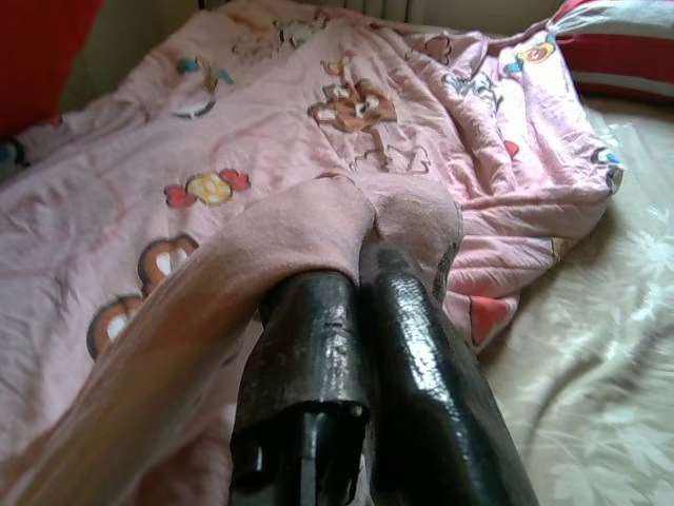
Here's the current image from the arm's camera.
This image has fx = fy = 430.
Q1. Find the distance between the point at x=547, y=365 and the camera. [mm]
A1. approx. 406 mm

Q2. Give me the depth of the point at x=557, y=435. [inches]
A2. approx. 14.0 in

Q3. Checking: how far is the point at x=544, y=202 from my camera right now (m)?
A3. approx. 0.505 m

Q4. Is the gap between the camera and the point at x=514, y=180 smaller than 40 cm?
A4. no

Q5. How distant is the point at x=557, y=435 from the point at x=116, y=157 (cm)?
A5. approx. 57.9 cm

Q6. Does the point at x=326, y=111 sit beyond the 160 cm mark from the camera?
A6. no

